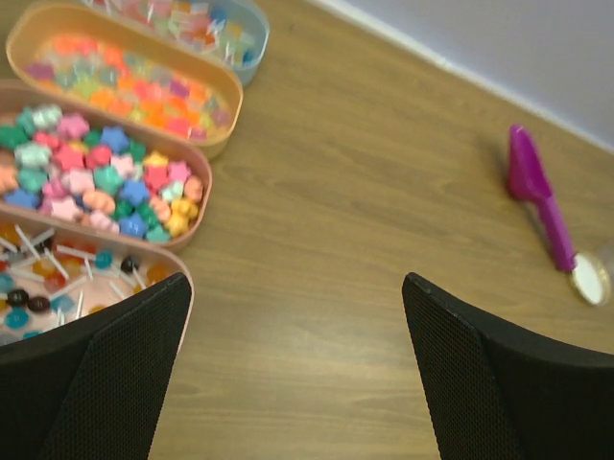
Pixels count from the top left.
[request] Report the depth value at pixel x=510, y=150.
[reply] 0.548 meters
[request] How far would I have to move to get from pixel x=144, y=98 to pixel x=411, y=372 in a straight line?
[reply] 0.389 meters
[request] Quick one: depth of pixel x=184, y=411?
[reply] 0.301 meters
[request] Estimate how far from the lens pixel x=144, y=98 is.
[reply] 0.362 meters
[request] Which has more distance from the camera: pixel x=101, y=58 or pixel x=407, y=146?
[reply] pixel x=407, y=146
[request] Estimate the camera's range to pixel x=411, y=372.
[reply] 0.399 meters
